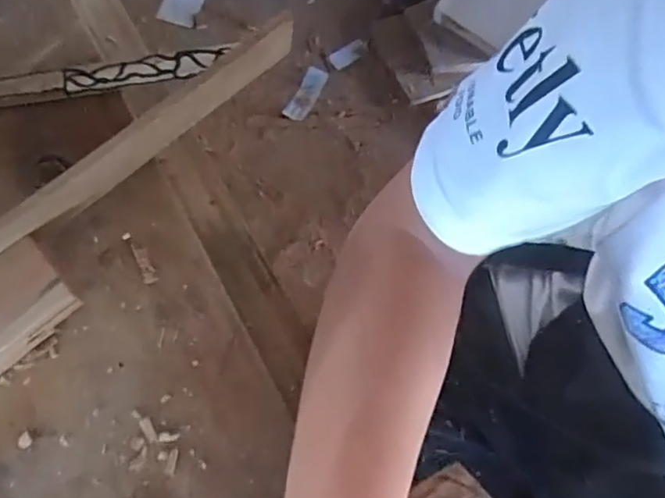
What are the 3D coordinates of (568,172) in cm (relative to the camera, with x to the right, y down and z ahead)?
(10.0, -3.4, 25.5)

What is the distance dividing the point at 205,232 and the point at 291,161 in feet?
3.148

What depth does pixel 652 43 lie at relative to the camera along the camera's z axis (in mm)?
211

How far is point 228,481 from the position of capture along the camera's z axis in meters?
0.290

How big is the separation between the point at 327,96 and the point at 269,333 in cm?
107.5

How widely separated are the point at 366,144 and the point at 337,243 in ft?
0.837

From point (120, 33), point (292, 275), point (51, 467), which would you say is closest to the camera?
point (51, 467)

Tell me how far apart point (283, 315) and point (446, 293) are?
9.3cm

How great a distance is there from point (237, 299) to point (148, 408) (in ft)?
0.257

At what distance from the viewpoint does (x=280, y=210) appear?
4.082ft

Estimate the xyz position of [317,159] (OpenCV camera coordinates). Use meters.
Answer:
(-0.037, -0.207, 1.293)

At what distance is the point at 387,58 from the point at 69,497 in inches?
48.46

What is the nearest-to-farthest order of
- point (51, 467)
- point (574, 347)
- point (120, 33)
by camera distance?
1. point (51, 467)
2. point (120, 33)
3. point (574, 347)

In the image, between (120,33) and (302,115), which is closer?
(120,33)

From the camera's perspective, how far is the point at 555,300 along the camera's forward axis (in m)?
0.490

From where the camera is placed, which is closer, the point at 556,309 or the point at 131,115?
the point at 131,115

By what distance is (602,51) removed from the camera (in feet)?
0.723

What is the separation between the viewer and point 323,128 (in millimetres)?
1323

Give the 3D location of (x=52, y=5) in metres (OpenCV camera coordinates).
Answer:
(-0.196, -0.171, 0.363)

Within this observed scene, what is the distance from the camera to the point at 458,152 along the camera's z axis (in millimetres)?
279

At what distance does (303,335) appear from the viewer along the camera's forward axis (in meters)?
0.330

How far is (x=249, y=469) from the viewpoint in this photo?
29.2 cm

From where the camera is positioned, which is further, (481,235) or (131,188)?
(131,188)
